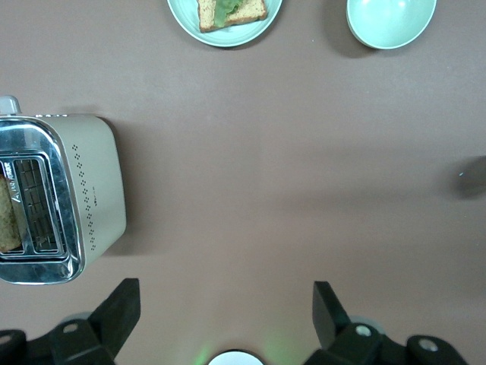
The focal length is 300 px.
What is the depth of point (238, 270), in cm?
63.0
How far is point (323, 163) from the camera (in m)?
0.569
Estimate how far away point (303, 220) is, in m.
0.598
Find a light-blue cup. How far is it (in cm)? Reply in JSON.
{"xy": [383, 24], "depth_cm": 49.4}
